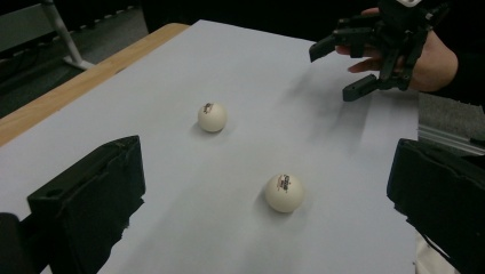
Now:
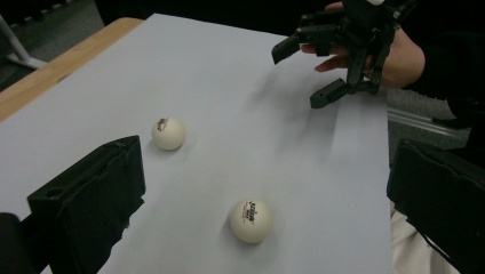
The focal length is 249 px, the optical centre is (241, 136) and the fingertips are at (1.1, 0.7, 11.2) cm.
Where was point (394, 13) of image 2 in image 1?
[426, 14]
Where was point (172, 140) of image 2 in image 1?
[216, 123]
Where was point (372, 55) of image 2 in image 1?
[404, 55]
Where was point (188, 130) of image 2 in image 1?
[228, 117]
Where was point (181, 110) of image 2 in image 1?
[222, 100]
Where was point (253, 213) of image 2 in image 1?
[287, 183]
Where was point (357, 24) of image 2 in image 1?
[391, 26]
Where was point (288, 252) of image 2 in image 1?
[316, 225]
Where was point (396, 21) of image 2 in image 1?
[429, 23]
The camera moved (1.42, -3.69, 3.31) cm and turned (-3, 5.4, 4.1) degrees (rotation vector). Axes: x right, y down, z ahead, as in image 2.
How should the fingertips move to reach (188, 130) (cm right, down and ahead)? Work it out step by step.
In image 1: (228, 117)
Lens distortion: small
Without the rotation = (228, 117) rotated by (3, -5.4, -4.1) degrees = (202, 105)
Shift in y = 105 - 130 = -25 px
Pixels from centre = 105 - 136 = -31 px
Depth = (focal length · move down - pixels from centre · move ahead) / shift = (249 · (-3.69) - (-31) · 3.31) / (-25) = (-918.81 - (-102.61)) / (-25) = -816.2 / (-25) = 32.6 cm
Right of the camera = (x - centre x) · depth / focal length = (188 - 241) · 32.6 / 249 = -6.9 cm
Down from the camera = (y - centre y) · depth / focal length = (130 - 136) · 32.6 / 249 = -0.8 cm
From the fingertips = (right, down, depth) - fingertips = (-6.9, -0.8, 32.6) - (1.1, 0.7, 11.2) = (-8.0, -1.5, 21.4) cm
Would closing now pinch that exact spot? no
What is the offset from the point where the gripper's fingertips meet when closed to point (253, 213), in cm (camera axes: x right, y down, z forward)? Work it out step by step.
In image 1: (287, 183)
Lens distortion: small
Without the rotation = (287, 183) rotated by (3, -5.4, -4.1) degrees = (266, 167)
Shift in y = 167 - 213 = -46 px
Pixels from centre = 167 - 136 = 31 px
Depth = (focal length · move down - pixels from centre · move ahead) / shift = (249 · (-3.69) - 31 · 3.31) / (-46) = (-918.81 - 102.61) / (-46) = -1021.42 / (-46) = 22.2 cm
Right of the camera = (x - centre x) · depth / focal length = (253 - 241) · 22.2 / 249 = 1.1 cm
Down from the camera = (y - centre y) · depth / focal length = (213 - 136) · 22.2 / 249 = 6.9 cm
From the fingertips = (right, down, depth) - fingertips = (1.1, 6.9, 22.2) - (1.1, 0.7, 11.2) = (0.0, 6.2, 11.0) cm
Would closing now pinch that exact spot? no
